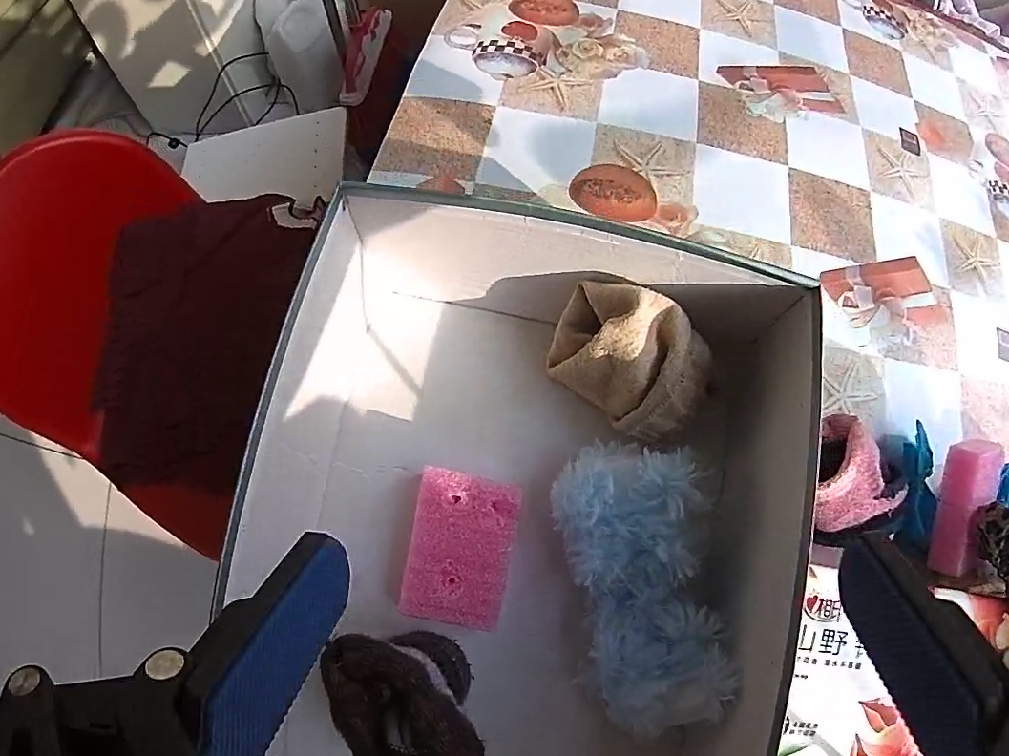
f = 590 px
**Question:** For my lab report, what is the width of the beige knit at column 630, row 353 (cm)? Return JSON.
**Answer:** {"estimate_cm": 7.4}

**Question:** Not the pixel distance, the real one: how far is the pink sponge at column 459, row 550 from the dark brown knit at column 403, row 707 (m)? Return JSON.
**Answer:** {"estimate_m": 0.080}

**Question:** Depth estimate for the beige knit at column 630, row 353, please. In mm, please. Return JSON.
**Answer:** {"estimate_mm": 248}

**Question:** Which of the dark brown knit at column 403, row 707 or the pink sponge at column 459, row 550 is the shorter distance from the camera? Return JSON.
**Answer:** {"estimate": "dark brown knit"}

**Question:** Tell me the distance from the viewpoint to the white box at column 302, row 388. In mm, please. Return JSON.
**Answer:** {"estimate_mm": 214}

